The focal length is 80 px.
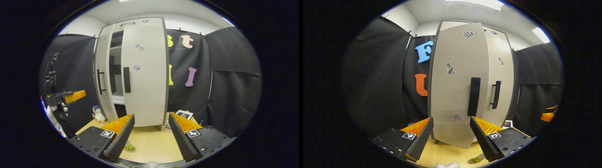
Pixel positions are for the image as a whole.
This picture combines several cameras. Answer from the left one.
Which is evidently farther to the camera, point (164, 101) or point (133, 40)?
point (164, 101)

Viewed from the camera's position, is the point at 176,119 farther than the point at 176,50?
No

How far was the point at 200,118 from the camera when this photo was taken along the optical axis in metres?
0.935

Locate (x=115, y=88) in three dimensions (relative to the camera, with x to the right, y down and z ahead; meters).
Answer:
(-0.330, 0.032, 0.664)

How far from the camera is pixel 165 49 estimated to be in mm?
330

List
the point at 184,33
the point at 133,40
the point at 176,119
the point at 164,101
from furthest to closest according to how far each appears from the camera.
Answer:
1. the point at 184,33
2. the point at 164,101
3. the point at 133,40
4. the point at 176,119

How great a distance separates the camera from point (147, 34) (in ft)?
0.971

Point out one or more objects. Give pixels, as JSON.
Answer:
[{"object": "penguin toy", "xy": [99, 114]}, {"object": "wooden table", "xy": [151, 142]}, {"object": "round coaster", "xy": [135, 150]}]

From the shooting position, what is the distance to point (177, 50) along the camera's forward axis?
0.755 meters

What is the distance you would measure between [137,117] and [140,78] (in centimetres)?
25.7

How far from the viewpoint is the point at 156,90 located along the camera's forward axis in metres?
0.377

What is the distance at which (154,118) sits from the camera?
0.418 metres

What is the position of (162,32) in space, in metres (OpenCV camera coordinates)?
(0.072, -0.330, 0.302)

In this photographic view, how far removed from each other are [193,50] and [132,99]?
0.943 meters

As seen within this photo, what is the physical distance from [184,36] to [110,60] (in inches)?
36.96

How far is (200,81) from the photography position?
0.803 meters

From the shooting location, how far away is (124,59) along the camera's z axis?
312mm

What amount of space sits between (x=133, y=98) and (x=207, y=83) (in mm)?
962
